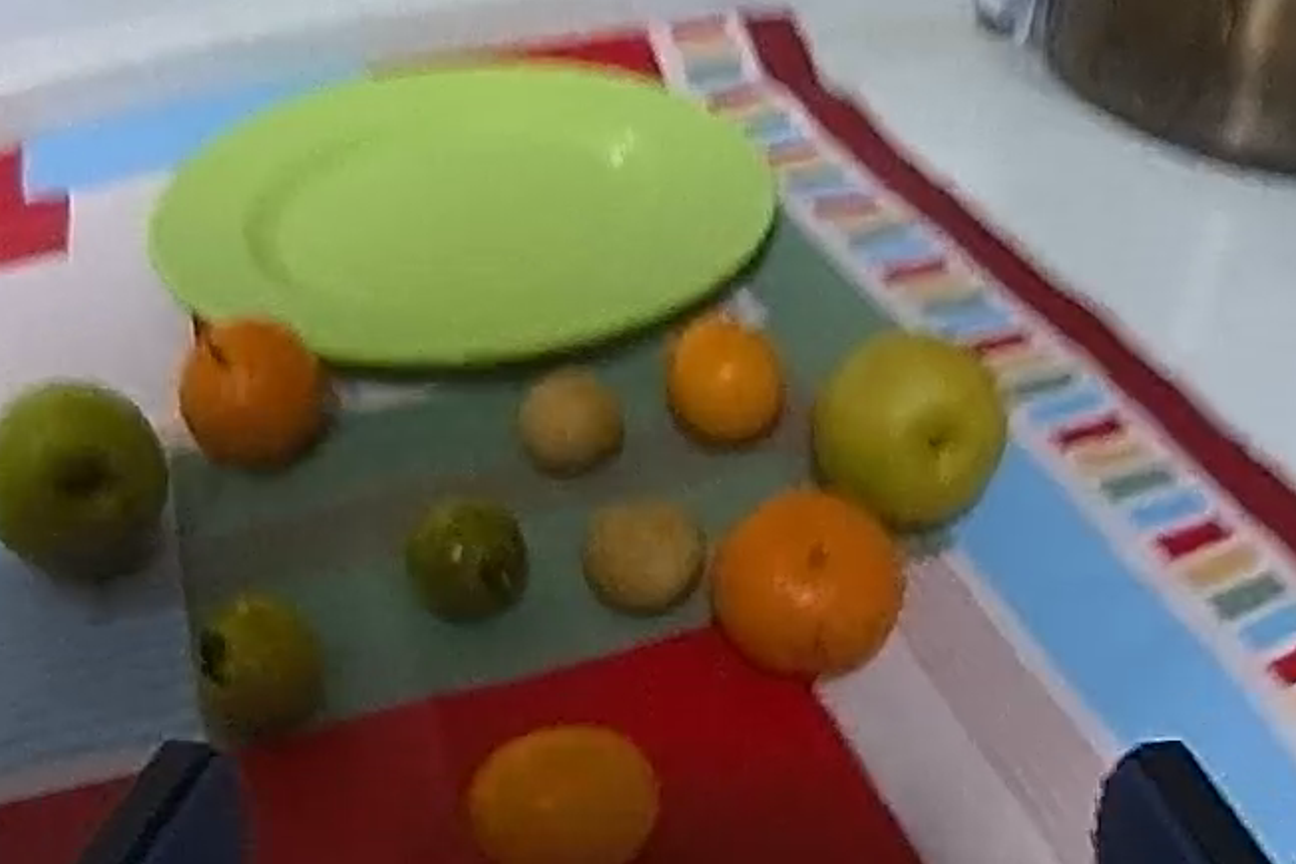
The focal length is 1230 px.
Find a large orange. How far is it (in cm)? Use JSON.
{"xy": [805, 578], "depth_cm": 25.6}
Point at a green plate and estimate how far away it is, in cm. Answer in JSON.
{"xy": [528, 210], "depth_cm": 43.7}
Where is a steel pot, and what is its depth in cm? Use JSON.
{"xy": [1179, 20], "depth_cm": 47.9}
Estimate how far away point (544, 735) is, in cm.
22.6
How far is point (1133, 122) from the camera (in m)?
0.521
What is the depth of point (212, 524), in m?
0.307
